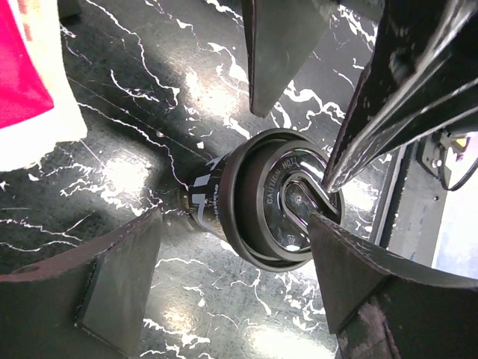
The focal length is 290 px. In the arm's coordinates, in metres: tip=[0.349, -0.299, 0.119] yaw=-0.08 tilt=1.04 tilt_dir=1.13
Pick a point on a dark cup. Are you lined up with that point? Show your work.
Dark cup: pixel (255, 196)
Spot straight below the gripper: (229, 219)
Offset right in the picture: about 0.009 m
Offset up in the picture: about 0.012 m
Picture right, in the arm's axes = (cos(yaw), sin(yaw)) = (cos(-0.08), sin(-0.08)) = (0.997, -0.080)
Picture up, in the arm's axes = (-sin(yaw), cos(yaw)) = (0.080, 0.997)
Move = offset right * picture right + offset up * picture up = 0.009 * (0.997, -0.080) + 0.012 * (0.080, 0.997) = (0.010, 0.011) m
Target = tip + move = (0.349, -0.299) + (0.010, 0.011) = (0.359, -0.288) m
Distance to move = sqrt(0.010^2 + 0.011^2) = 0.015 m
Lined up (within 0.02 m)? 0.015 < 0.02, so yes
